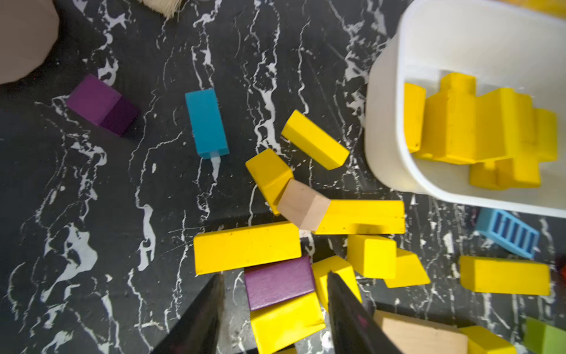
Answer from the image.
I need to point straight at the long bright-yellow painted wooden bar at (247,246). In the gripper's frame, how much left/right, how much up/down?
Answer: left: 1.0 inches; down: 1.6 inches
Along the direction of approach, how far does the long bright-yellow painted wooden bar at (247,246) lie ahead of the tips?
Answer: 2.4 inches
